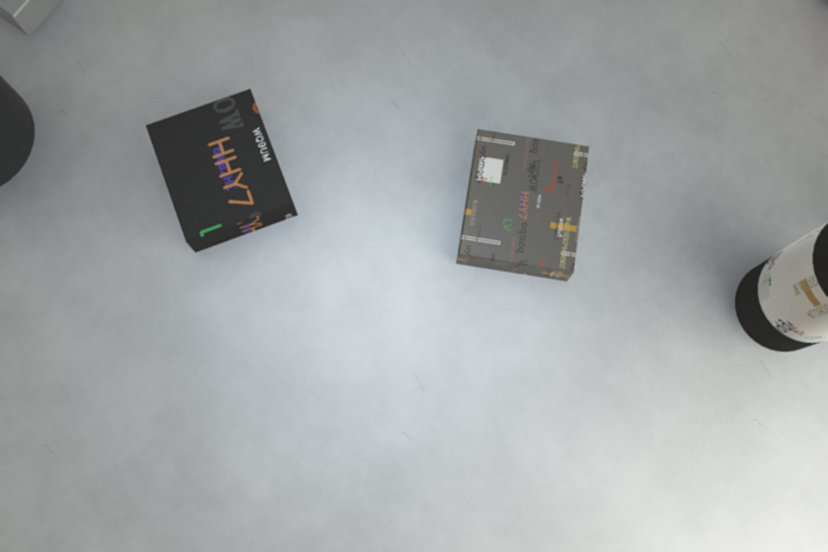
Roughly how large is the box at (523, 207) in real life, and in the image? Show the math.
Physical size ≈ 8.8 cm
Endpoints: (513, 273), (534, 138)
Apparent size = sqrt((534 - 513)^2 + (273 - 138)^2) = 137 px
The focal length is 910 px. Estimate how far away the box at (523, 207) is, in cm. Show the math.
Depth = focal length * physical size / apparent size = 910 * 8.8 / 137 = 58.5 cm
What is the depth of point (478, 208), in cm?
57.8
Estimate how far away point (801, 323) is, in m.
0.519
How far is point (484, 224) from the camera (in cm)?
57.6
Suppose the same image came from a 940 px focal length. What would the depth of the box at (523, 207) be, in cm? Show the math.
Depth = focal length * physical size / apparent size = 940 * 8.8 / 137 = 60.4 cm
